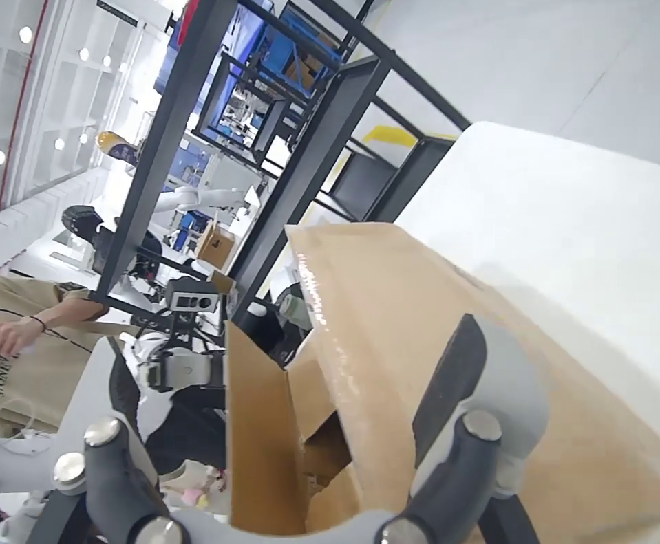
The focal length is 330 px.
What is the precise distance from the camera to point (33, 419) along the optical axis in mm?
679

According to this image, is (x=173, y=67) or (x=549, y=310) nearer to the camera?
(x=549, y=310)

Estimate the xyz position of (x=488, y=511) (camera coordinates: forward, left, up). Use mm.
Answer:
(74, -37, -56)

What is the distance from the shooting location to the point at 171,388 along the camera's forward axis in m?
0.374

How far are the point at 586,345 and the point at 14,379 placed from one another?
107.5cm

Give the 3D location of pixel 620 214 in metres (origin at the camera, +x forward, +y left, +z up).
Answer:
(0.334, -0.282, 0.056)

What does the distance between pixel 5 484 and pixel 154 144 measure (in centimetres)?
62.3

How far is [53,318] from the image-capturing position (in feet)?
2.401

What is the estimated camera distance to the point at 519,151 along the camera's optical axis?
0.482 m

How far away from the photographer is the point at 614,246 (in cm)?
32.7

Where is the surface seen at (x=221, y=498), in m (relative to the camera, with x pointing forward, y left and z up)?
(1.143, 0.402, -0.847)

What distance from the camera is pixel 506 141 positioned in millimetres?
513

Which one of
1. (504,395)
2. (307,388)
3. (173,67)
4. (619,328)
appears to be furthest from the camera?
(173,67)

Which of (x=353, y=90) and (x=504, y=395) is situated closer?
(x=504, y=395)

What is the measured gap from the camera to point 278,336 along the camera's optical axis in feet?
4.826

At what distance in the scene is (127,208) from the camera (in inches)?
26.01

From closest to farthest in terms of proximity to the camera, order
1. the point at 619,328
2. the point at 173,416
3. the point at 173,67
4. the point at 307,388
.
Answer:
the point at 619,328, the point at 307,388, the point at 173,67, the point at 173,416

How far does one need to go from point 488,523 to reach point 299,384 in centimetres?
34.2

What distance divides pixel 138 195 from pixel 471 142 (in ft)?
2.079

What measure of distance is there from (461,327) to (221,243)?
5.664 ft

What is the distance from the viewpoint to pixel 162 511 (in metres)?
0.057

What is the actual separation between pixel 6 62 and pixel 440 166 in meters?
5.786

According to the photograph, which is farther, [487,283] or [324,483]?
[487,283]
